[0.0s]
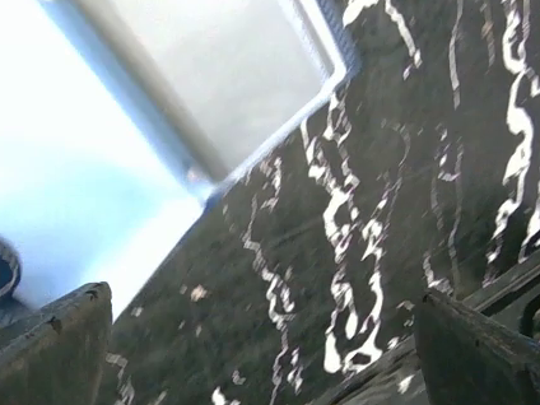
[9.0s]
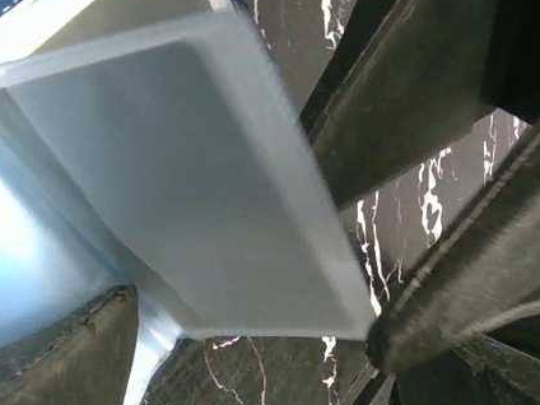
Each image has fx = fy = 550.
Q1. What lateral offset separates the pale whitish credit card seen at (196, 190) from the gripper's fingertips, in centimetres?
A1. left 1.1

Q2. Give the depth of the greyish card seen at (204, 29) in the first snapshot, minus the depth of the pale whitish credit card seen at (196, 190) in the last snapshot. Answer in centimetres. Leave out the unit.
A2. 6.6

